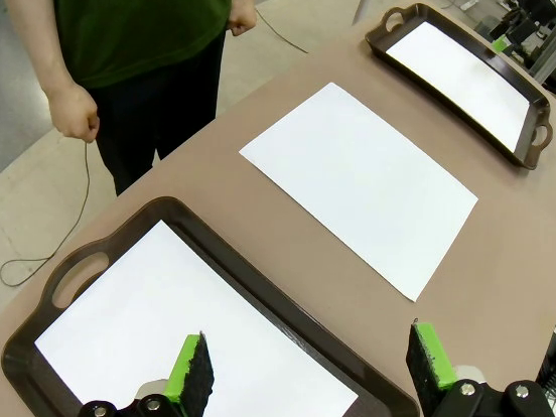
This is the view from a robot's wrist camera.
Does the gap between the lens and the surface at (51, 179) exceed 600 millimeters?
Yes
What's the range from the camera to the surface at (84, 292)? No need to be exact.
356 millimeters
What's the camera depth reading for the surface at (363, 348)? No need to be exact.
385 millimeters
